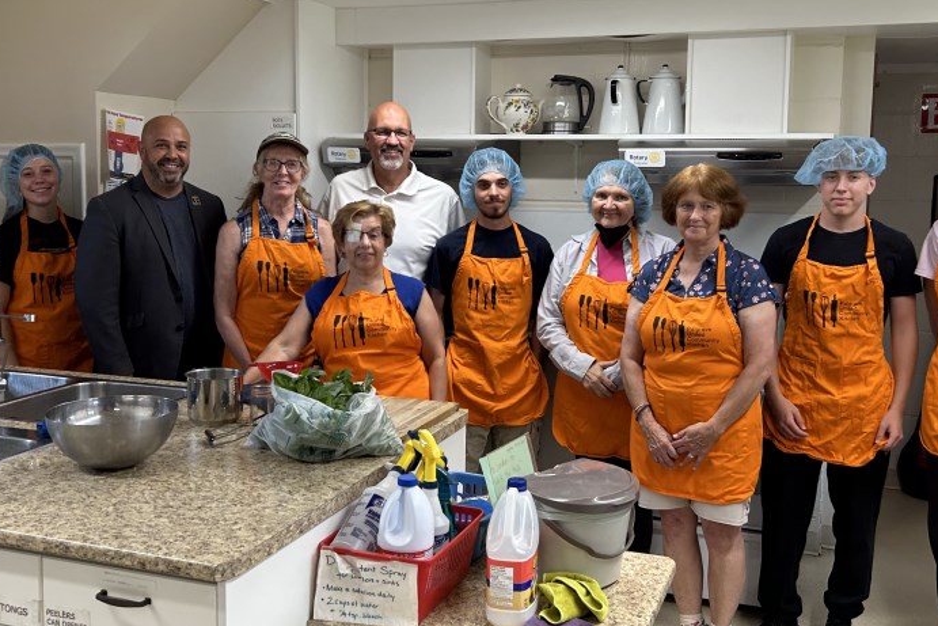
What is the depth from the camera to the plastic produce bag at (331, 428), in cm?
203.5
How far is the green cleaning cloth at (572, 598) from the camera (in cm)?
169.3
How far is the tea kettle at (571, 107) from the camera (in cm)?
400.8
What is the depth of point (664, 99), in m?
3.777
